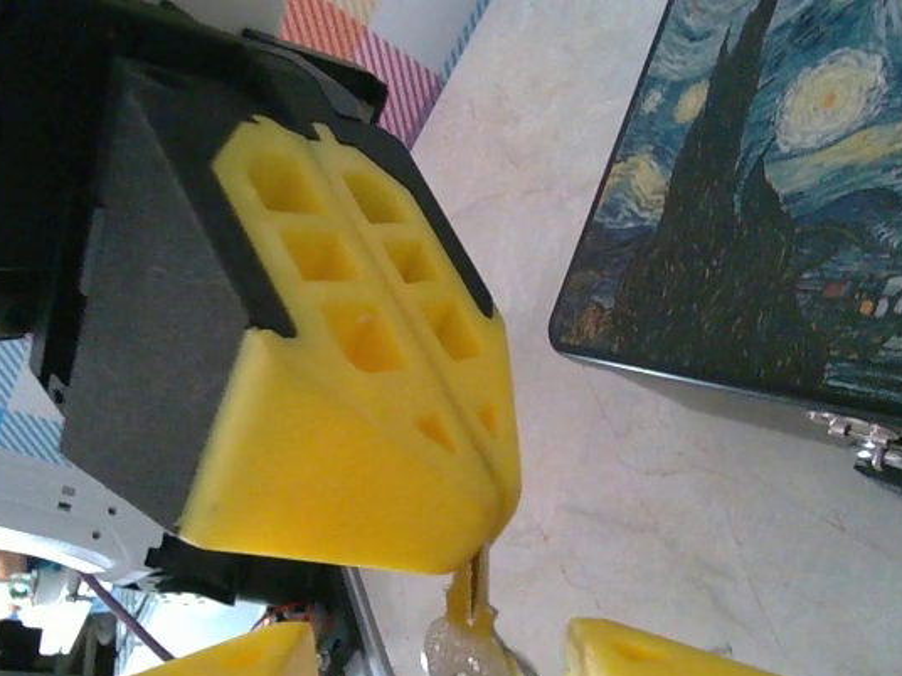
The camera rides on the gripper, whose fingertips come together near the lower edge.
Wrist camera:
Q1. Measured only along the gripper's pointing direction, how far away from the fingertips is the tin located at (773, 202)?
A1. 13.7 centimetres

Q2. fingertips to the padlock located at (882, 444), forward component along the gripper's axis only?
A2. 8.3 centimetres

Q3. gripper to the padlock located at (882, 444): go left or go right?
A3. right

Q4. Gripper needs to go left or right to reach the tin located at (773, 202)?
A4. right

Q5. Which way in the onboard image, up or down, gets the tool pointing at the tin located at (773, 202)?
A5. up

